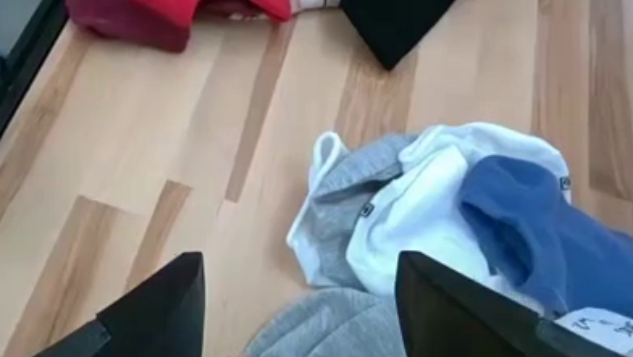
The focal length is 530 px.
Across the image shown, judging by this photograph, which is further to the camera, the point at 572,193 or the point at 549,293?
the point at 572,193

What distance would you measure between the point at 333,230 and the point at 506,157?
11.1cm

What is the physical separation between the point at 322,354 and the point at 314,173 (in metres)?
0.097

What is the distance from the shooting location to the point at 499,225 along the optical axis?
288mm

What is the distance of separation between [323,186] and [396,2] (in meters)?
0.163

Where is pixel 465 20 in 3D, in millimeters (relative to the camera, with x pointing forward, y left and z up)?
(411, -110, 119)

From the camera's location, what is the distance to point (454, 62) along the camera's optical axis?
0.391 m

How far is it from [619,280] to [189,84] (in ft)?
0.872

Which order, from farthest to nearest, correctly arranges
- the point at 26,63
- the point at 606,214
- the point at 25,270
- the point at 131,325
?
the point at 606,214, the point at 26,63, the point at 25,270, the point at 131,325

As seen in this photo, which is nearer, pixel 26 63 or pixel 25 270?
pixel 25 270

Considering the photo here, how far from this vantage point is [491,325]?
0.246 feet

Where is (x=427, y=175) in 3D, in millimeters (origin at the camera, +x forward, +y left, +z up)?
(286, -57, 2)

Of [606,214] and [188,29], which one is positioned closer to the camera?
[188,29]

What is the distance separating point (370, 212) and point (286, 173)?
6.1 centimetres

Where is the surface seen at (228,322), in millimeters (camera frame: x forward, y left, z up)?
(272, 47, -76)

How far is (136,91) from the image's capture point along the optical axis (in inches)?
12.36

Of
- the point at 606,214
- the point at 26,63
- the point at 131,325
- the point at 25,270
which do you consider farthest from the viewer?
the point at 606,214

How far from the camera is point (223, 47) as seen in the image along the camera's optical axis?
0.344 m

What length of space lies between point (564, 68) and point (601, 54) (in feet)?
0.133

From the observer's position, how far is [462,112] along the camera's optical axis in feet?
1.226

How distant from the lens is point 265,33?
1.175 feet

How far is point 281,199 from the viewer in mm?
310

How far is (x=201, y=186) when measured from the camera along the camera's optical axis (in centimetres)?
30.0
